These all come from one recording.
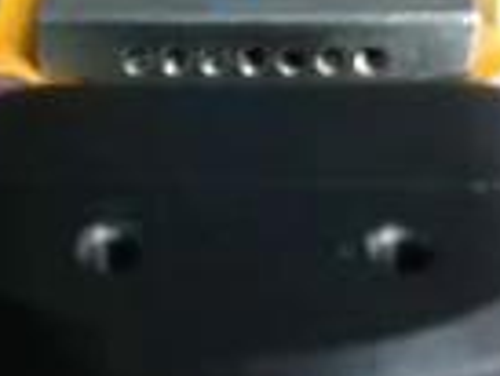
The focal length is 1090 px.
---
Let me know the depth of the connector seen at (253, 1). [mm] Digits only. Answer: 119
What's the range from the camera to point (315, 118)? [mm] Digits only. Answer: 88
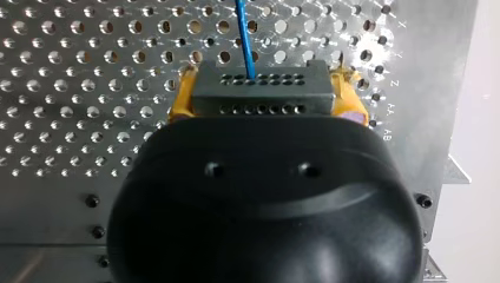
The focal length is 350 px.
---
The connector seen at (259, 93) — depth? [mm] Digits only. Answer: 118
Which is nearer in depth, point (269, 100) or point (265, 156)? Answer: point (265, 156)
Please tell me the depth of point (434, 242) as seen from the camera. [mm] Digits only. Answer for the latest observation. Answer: 346
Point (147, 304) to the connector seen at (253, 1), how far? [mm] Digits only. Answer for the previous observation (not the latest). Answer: 55
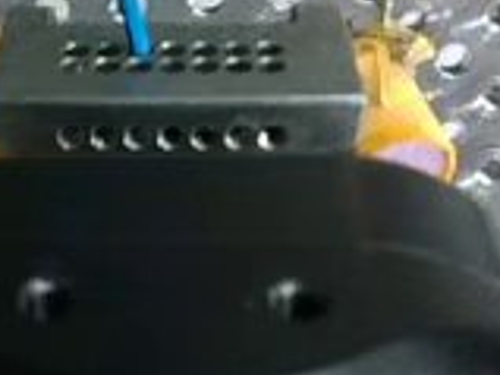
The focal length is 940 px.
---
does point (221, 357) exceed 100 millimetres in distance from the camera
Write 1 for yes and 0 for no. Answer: 0
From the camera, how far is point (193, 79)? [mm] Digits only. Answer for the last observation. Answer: 120
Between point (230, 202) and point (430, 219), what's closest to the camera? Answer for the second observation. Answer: point (230, 202)
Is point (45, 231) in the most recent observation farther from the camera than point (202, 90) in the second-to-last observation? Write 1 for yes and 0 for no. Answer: 0
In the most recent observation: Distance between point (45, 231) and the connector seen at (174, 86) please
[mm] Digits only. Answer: 41
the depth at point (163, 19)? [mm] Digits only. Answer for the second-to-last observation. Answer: 244
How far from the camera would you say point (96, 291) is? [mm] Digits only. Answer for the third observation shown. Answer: 76
